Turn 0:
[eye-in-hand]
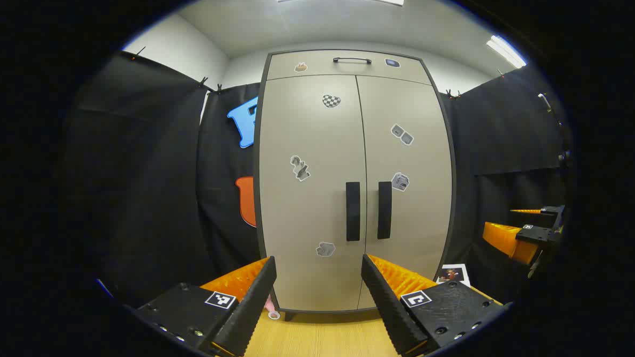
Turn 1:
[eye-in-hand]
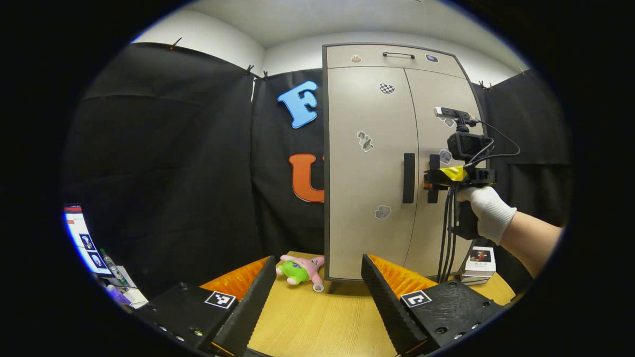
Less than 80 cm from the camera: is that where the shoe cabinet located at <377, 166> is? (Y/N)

Y.

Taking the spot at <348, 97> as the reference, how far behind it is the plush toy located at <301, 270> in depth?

18.6 cm.

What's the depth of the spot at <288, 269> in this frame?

62.3 cm.

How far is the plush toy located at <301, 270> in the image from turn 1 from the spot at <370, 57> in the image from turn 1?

94.9 cm.

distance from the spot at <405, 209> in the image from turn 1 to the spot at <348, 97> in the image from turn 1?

39.6 cm.

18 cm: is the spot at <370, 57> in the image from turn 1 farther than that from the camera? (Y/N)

Y.

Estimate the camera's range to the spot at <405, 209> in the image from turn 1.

42.3 cm.

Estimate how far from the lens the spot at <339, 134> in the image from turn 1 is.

45.4 cm.

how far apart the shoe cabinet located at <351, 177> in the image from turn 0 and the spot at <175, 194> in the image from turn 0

80.6 cm.

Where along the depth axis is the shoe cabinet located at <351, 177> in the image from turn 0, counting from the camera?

37.5 cm.

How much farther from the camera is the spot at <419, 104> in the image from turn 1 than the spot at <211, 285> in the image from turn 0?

31.1 cm.

